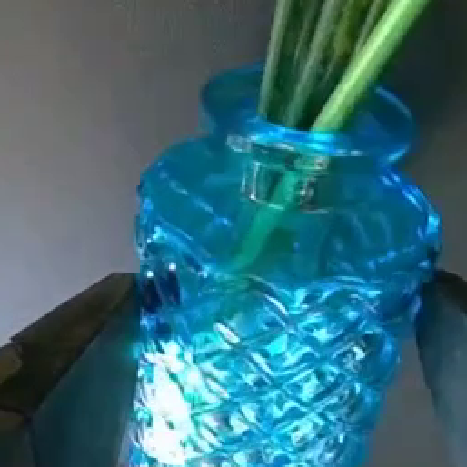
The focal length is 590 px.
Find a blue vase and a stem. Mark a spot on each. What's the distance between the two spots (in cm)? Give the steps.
Blue vase: pixel (289, 229), depth ≈ 8.3 cm
Stem: pixel (349, 89), depth ≈ 7.9 cm
Difference across the image ≈ 2.0 cm
Depth difference = 8.3 - 7.9 = 0.4 cm
Straight-line distance = √(difference across the image² + depth difference²) = √(2.0² + 0.4²) = 2.0 cm
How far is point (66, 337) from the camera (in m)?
0.07
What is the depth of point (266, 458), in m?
0.09
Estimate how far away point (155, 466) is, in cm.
10.1
